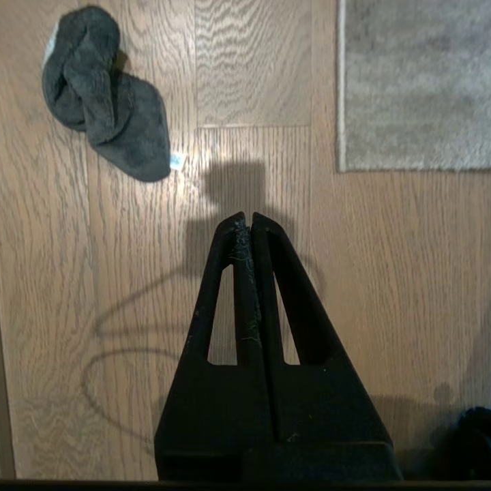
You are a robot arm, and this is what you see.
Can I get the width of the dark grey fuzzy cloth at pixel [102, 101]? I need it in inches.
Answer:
roughly 3.7 inches
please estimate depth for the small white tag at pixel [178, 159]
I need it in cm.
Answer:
roughly 50.7 centimetres
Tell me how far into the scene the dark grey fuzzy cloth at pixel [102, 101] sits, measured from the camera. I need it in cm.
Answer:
roughly 42.9 centimetres
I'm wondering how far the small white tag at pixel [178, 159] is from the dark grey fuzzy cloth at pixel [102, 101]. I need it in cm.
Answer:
roughly 11.0 centimetres
